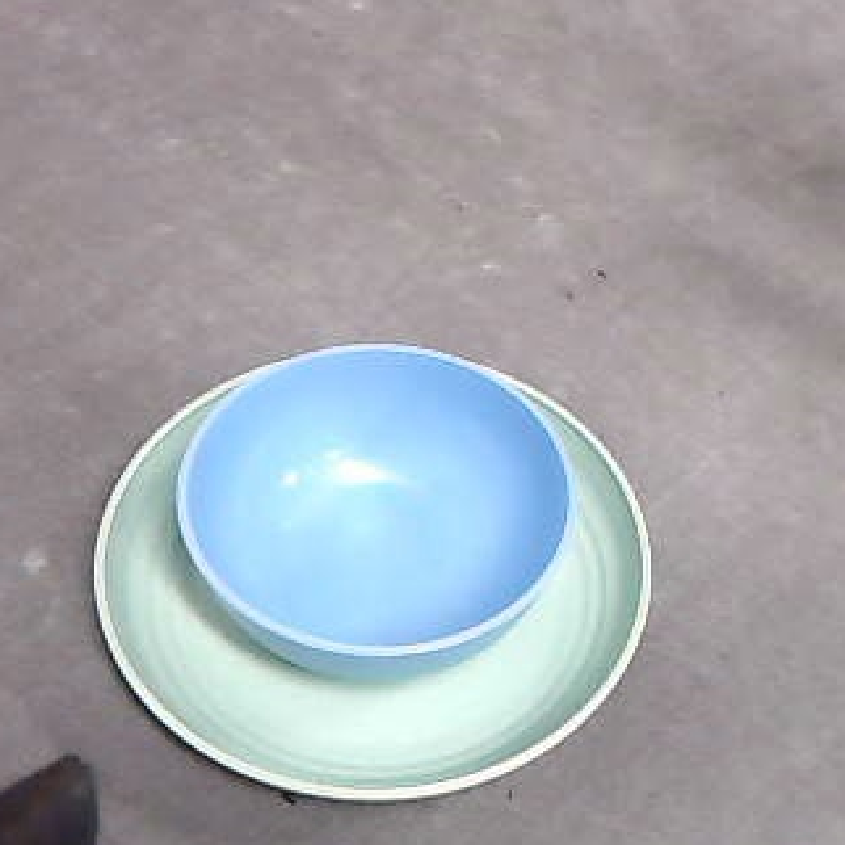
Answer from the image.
the blue bowl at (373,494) L/R of the fingertips = left
lateral move to align with the green plate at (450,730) (cm) = left: 3
estimated depth of the blue bowl (cm) = 47
TCP approach distance the green plate (cm) = 26
